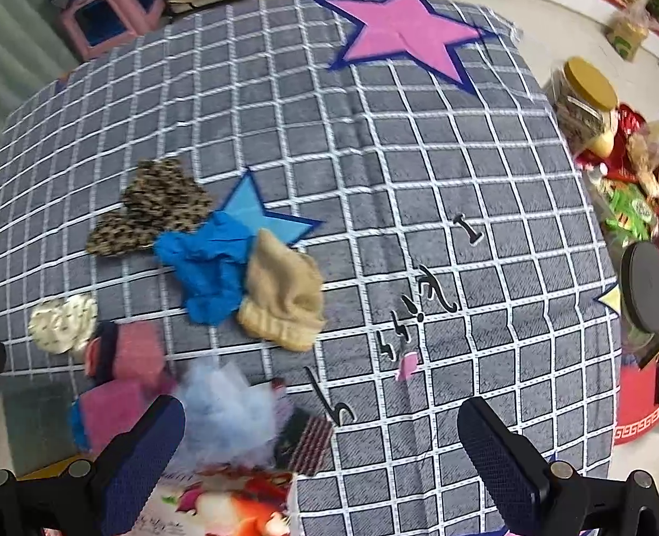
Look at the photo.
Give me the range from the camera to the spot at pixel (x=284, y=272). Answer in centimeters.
~21.8 centimeters.
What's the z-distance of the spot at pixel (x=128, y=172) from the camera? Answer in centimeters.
~27.0 centimeters.
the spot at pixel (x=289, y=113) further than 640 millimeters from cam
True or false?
False.
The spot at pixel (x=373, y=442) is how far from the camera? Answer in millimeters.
~213 millimeters.
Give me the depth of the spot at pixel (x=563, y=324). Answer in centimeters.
~21.7 centimeters.
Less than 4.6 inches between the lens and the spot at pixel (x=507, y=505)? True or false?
True.
